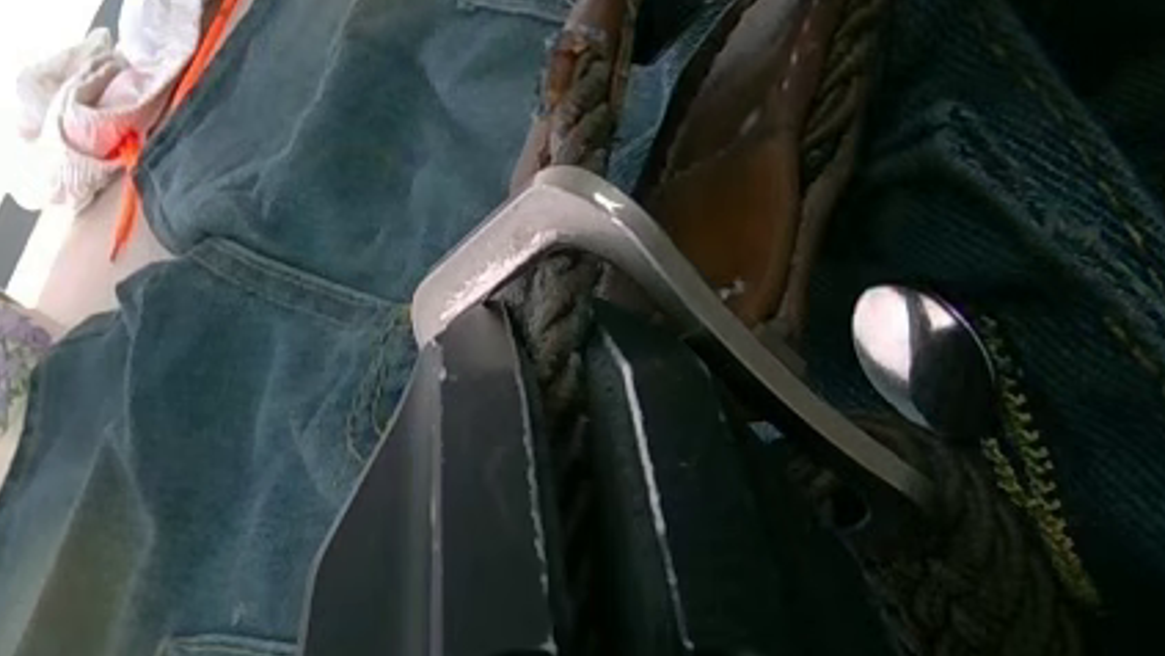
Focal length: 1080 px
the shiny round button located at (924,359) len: 0.7 in
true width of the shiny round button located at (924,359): 0.4 in
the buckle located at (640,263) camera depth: 3.5 in
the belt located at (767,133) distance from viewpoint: 4.1 in
